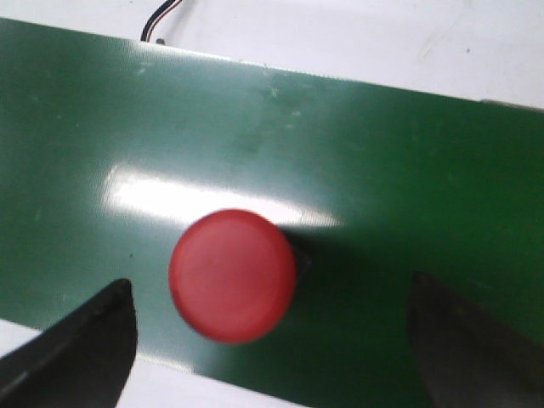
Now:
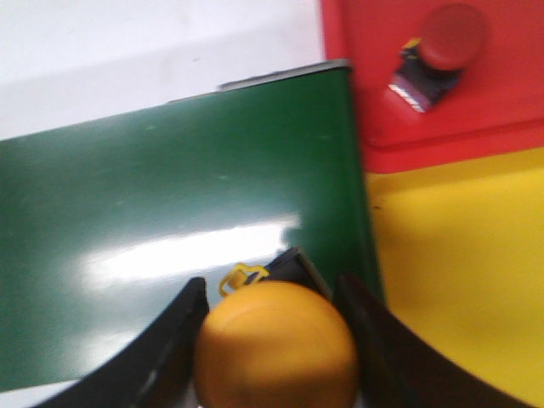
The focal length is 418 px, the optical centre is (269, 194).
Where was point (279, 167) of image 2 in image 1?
out of view
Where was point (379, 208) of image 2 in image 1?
out of view
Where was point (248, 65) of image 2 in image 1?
[537, 85]
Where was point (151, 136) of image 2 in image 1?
[456, 135]
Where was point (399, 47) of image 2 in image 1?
out of view
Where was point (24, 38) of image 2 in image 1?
out of view
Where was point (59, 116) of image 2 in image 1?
[287, 55]
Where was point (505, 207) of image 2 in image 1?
out of view
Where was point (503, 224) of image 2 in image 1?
out of view
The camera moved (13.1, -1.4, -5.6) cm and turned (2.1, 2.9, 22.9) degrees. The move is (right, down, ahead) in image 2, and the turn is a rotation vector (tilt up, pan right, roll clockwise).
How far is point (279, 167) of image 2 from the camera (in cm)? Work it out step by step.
Match in image 1: out of view, so can't triangulate
Depth ≈ 24.5 cm
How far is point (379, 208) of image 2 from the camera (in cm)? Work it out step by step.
Match in image 1: out of view, so can't triangulate
Depth ≈ 30.3 cm
